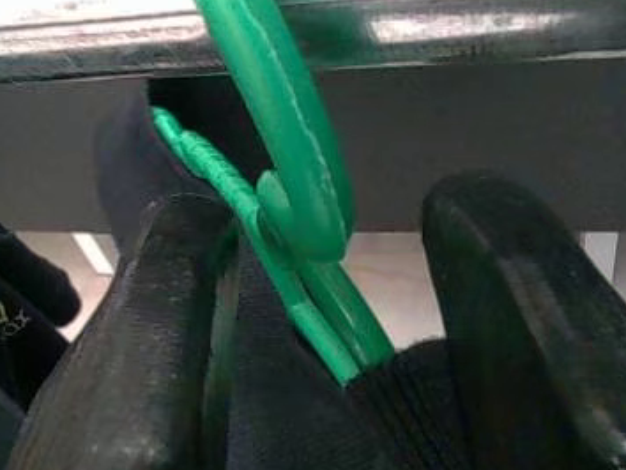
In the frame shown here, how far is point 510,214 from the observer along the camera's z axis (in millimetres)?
85

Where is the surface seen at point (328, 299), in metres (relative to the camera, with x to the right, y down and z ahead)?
(0.002, 0.009, 0.105)

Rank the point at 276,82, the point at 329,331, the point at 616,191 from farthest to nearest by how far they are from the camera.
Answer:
the point at 616,191 → the point at 329,331 → the point at 276,82

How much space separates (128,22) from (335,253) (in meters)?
0.050

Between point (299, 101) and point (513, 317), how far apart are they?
0.104ft

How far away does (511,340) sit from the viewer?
7.1 centimetres

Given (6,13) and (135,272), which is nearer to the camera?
(135,272)

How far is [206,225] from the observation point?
0.088 m

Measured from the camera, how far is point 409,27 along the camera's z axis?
0.091 metres

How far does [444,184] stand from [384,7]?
2.5cm

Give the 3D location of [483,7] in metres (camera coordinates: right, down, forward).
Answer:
(0.022, -0.029, 0.090)

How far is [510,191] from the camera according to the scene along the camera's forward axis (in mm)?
91

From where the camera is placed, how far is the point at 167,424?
0.187 feet

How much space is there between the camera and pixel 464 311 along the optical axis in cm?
8.5

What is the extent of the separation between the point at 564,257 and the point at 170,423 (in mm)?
43

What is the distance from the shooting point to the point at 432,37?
0.091 metres

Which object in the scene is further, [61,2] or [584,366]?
[61,2]

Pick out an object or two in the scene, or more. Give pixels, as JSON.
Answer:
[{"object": "green hanger", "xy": [244, 73]}]
